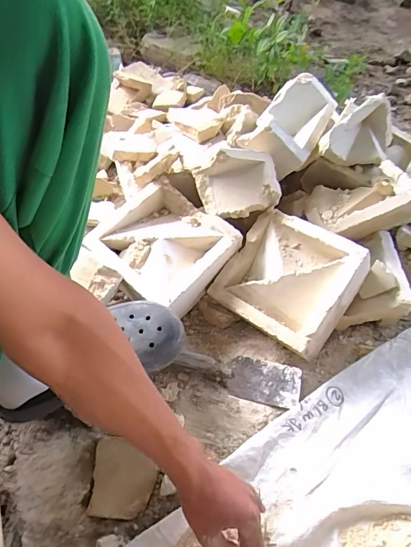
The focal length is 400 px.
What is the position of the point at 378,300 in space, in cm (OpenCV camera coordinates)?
(30.3, 4.7, 69.6)

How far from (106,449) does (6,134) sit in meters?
0.457

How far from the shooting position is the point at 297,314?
67.9cm

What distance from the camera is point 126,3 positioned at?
52.78 inches

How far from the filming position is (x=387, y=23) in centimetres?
235.6

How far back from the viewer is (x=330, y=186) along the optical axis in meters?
0.815

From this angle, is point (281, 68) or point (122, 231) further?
point (281, 68)

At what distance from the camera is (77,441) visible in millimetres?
581

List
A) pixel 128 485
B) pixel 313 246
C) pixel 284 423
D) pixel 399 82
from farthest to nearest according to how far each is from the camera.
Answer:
pixel 399 82, pixel 313 246, pixel 284 423, pixel 128 485

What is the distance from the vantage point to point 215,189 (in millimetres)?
718

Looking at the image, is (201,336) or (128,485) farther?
(201,336)

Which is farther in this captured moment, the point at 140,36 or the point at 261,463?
the point at 140,36

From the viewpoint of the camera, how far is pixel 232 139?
2.525ft

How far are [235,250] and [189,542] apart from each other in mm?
437

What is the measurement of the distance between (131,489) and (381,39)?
2.552m

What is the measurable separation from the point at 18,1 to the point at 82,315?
0.208 metres

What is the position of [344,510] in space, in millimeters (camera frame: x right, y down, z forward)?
(184, 315, 528)

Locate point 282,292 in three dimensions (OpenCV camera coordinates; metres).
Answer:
(0.131, 0.032, 0.676)

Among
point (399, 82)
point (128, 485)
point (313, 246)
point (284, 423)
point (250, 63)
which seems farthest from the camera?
point (399, 82)

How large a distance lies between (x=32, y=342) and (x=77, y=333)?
3.2 cm

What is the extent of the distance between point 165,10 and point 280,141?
0.846 meters

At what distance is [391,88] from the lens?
1823mm

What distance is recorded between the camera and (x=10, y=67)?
237 millimetres
